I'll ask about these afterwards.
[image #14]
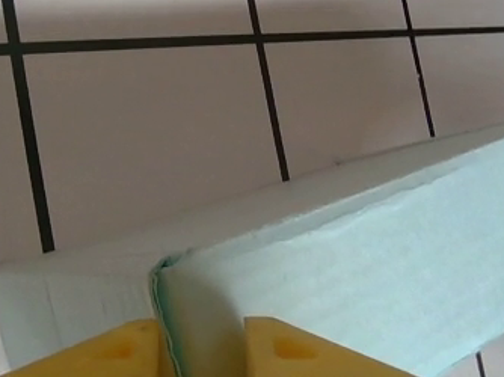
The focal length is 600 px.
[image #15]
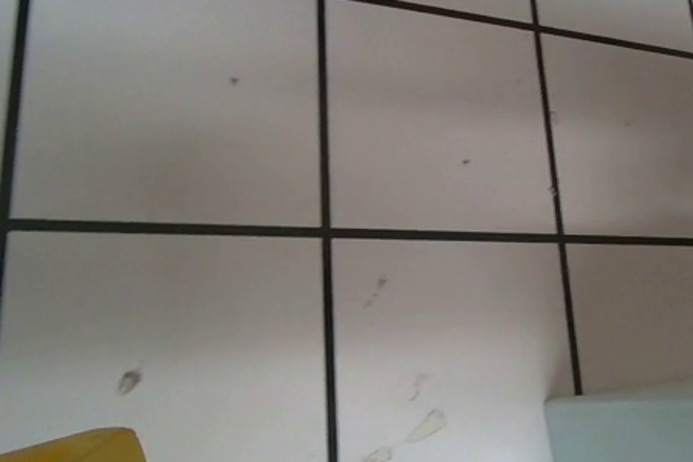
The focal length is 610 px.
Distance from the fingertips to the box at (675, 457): 11.1 cm.
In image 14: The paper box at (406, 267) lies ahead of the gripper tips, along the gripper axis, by 2.3 cm.
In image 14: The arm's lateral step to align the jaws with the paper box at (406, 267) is 4.0 cm right.
